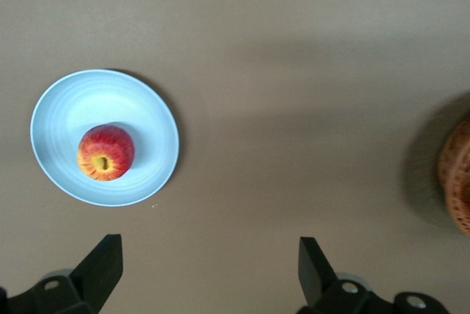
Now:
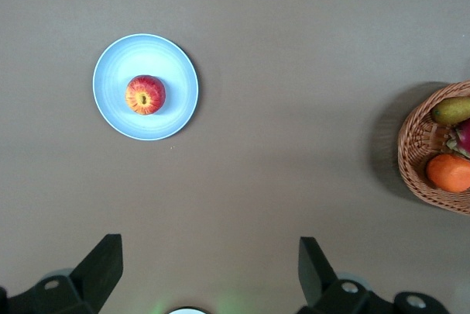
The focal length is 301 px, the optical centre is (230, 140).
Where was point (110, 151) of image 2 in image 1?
[74, 219]
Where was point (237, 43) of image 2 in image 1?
[224, 64]
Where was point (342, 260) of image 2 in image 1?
hidden
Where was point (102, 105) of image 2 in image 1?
[51, 168]
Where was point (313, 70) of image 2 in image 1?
[329, 89]
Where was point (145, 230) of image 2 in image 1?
[135, 302]
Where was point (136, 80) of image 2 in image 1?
[89, 139]
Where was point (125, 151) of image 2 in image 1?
[93, 217]
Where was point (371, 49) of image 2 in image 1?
[404, 54]
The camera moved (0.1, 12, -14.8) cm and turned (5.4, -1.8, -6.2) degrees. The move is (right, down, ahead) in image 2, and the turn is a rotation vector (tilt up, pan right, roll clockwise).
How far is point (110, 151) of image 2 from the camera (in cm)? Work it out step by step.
Match in image 1: (74, 219)
Lens distortion: small
Corrected for the turn = (74, 219) rotated by (-5.4, 1.8, 6.2) degrees = (73, 231)
Disparity in y = 231 - 151 = 80 px
Pixels from centre = 231 - 140 = 91 px
Depth = (focal length * move down - pixels from centre * move ahead) / disparity = (301 * 12 - 91 * (-14.8)) / 80 = (3612 - (-1346.8)) / 80 = 4958.8 / 80 = 62.0 cm
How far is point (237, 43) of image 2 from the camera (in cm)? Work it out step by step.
Match in image 1: (224, 64)
Lens distortion: small
Corrected for the turn = (224, 64) rotated by (-5.4, 1.8, 6.2) degrees = (240, 94)
Disparity in y = 94 - 43 = 51 px
Pixels from centre = 94 - 140 = -46 px
Depth = (focal length * move down - pixels from centre * move ahead) / disparity = (301 * 12 - (-46) * (-14.8)) / 51 = (3612 - 680.8) / 51 = 2931.2 / 51 = 57.5 cm
